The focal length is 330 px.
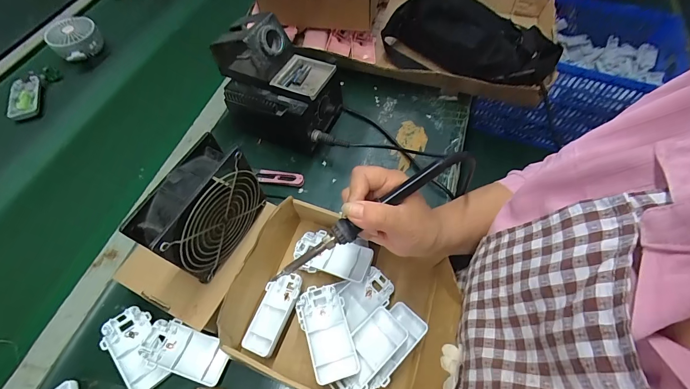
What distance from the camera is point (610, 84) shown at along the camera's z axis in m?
1.102

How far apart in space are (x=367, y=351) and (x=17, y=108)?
2.299ft

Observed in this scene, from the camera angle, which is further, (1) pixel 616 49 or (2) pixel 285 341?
(1) pixel 616 49

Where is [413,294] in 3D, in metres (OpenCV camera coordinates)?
(0.088, 0.128, 0.425)

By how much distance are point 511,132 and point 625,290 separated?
53.22 inches

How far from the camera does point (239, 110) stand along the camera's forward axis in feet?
1.636

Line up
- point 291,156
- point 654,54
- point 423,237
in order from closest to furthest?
1. point 423,237
2. point 291,156
3. point 654,54

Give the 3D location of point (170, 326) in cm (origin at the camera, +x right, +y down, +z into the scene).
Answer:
(-20.2, 15.3, 38.3)

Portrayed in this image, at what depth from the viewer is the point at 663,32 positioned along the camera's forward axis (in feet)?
4.132

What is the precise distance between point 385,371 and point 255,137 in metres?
0.391

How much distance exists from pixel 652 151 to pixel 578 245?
0.080 metres

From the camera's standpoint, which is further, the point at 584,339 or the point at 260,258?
the point at 260,258

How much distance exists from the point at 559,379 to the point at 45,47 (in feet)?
2.967

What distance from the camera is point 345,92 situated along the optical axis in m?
0.577

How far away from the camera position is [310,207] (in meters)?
0.402

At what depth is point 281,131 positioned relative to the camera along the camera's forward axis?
0.513 m

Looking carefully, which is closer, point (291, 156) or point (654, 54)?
point (291, 156)

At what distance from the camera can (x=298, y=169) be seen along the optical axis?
51.3cm

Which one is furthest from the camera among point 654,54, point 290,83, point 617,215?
point 654,54

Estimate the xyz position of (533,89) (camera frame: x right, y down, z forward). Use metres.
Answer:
(0.304, -0.169, 0.532)

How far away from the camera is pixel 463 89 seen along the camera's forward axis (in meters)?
0.567

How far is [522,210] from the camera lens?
0.950ft

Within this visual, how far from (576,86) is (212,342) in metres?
1.350
